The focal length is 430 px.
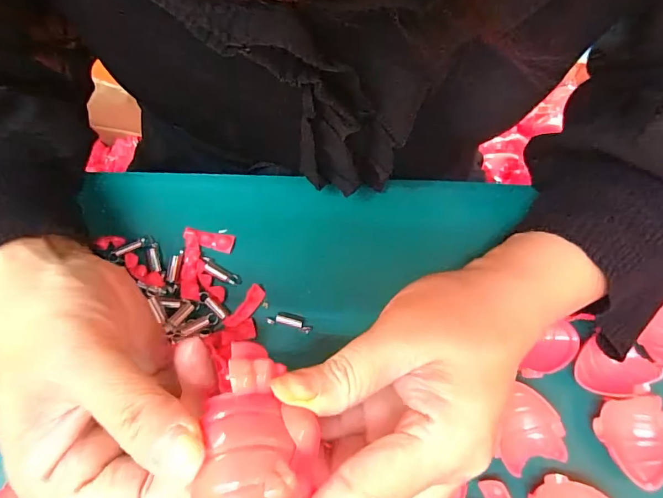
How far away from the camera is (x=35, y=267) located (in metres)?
0.165

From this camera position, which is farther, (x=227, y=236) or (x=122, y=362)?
(x=227, y=236)

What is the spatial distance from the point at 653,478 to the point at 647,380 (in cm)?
5.0

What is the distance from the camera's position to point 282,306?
0.263m

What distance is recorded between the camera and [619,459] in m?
0.230

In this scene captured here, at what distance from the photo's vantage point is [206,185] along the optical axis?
0.288 meters

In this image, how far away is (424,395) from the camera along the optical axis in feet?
0.511

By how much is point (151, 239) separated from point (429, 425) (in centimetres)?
20.7

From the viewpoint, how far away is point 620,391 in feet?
0.790

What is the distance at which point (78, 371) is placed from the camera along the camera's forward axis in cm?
13.5

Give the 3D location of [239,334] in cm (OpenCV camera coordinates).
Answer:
(-5.4, 5.0, 25.3)

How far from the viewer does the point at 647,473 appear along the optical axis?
0.228 meters

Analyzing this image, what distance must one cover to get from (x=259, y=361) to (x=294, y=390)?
0.017m

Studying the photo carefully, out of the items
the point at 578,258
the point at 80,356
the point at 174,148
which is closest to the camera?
the point at 80,356

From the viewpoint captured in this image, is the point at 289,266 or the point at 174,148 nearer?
the point at 289,266

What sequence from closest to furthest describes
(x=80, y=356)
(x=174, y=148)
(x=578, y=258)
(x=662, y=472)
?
(x=80, y=356), (x=578, y=258), (x=662, y=472), (x=174, y=148)

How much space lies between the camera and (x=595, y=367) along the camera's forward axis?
250mm

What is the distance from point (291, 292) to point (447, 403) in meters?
0.137

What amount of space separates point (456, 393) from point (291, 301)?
0.438 feet

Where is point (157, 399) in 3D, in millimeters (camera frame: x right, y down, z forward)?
(-57, 49, 141)

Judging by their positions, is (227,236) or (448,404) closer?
(448,404)

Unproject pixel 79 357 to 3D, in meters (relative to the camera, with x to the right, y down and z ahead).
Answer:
(-0.080, 0.035, 0.137)

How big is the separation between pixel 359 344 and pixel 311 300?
0.103 metres
